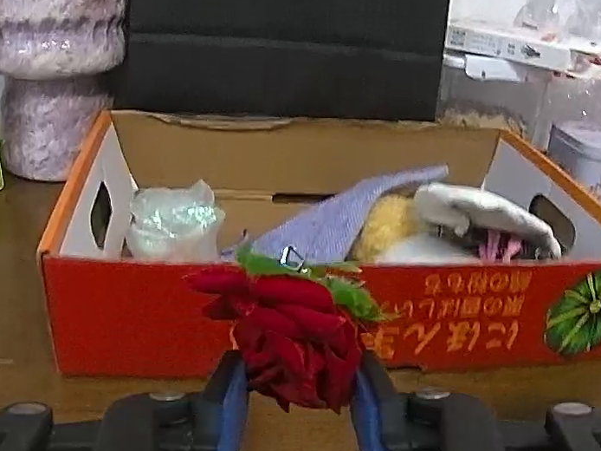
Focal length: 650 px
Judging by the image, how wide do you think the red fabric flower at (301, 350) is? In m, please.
Around 0.024 m across.

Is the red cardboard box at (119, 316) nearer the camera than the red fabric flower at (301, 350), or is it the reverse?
The red fabric flower.

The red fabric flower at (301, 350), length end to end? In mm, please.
close to 34 mm

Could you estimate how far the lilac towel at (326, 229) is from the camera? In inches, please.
Depth: 15.6 in.

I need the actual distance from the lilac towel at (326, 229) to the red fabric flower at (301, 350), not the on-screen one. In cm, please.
Best guess: 26.3 cm.

